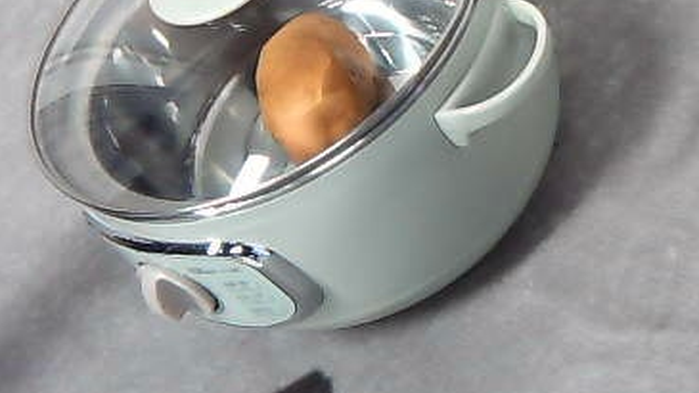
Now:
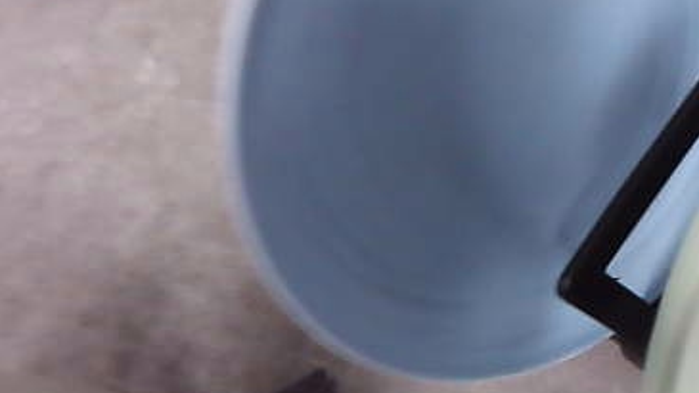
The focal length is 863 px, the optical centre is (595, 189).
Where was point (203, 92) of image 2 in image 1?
out of view
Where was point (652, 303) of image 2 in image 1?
out of view
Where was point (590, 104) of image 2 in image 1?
out of view
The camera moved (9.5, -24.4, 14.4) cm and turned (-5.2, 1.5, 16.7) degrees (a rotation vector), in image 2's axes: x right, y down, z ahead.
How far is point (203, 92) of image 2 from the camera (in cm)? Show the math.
Match in image 1: out of view, so can't triangulate
Depth ≈ 49.4 cm
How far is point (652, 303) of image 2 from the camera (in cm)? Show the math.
Match in image 1: out of view, so can't triangulate
Depth ≈ 31.4 cm
